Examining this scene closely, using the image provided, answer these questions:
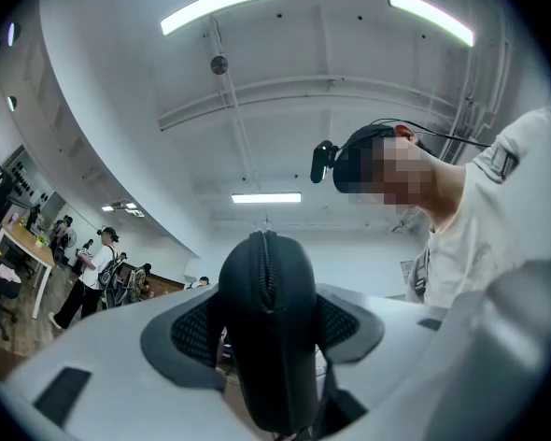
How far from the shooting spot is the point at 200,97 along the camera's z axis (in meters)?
1.563

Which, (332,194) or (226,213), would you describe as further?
(226,213)

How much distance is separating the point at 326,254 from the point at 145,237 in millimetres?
6035

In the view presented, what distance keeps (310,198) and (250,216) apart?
5.121 feet

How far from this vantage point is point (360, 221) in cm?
318.6

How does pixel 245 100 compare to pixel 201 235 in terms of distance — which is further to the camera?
pixel 201 235

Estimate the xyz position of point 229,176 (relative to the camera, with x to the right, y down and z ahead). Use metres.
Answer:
(-0.971, -0.940, 2.787)

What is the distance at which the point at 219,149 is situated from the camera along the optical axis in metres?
2.309

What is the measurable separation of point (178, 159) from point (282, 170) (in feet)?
7.088

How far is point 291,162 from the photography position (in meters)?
2.443

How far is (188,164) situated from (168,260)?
9.613ft

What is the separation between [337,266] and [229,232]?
9.564 ft

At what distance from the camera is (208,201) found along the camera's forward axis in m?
3.334

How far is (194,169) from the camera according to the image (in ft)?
8.788

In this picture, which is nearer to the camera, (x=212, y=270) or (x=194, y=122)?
(x=194, y=122)

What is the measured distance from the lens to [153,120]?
1.591 meters

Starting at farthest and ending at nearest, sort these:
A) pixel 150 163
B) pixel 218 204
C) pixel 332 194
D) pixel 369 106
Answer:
1. pixel 218 204
2. pixel 332 194
3. pixel 150 163
4. pixel 369 106

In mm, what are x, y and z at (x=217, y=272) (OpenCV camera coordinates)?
(-1417, 1290, 3183)

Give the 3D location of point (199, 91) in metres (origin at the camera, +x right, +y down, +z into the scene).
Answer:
(-1.126, -1.977, 1.477)

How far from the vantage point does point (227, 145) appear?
223.8 centimetres

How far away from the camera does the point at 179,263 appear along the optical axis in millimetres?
3438

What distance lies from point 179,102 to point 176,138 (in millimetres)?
733

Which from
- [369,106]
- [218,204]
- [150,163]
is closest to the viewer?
[369,106]
